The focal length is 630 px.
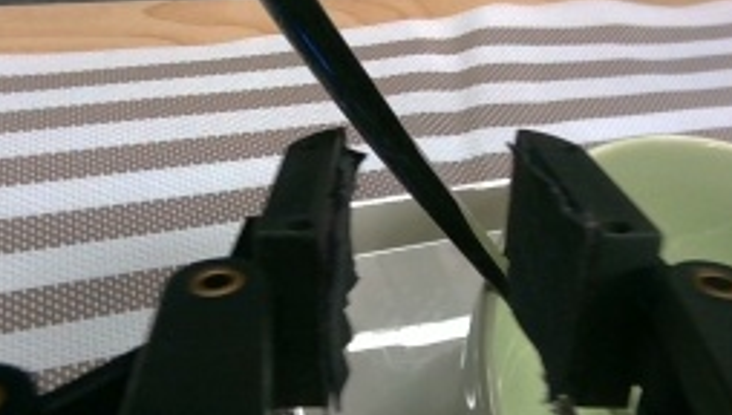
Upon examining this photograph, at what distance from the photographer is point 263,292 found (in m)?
0.07

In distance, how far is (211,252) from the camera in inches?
7.16

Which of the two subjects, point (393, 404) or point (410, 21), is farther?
point (410, 21)

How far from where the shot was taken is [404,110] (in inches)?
8.99

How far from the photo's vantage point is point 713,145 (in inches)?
5.75

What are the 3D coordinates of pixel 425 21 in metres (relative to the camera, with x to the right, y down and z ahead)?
(0.026, -0.082, 0.269)

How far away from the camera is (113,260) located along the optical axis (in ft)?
0.57

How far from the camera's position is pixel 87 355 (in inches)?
6.29

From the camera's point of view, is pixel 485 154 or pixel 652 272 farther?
pixel 485 154

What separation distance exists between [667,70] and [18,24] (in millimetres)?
271

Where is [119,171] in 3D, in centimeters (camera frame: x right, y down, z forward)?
(-7.5, -1.1, 19.0)

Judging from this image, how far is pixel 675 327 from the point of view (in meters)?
0.07

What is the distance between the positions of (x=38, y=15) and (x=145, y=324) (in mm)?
150

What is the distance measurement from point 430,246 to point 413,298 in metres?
0.02

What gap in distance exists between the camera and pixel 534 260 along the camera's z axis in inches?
3.51

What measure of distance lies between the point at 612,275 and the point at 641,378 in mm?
13

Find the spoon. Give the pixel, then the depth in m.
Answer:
(367, 105), 0.084 m

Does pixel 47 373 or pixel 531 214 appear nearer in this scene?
pixel 531 214
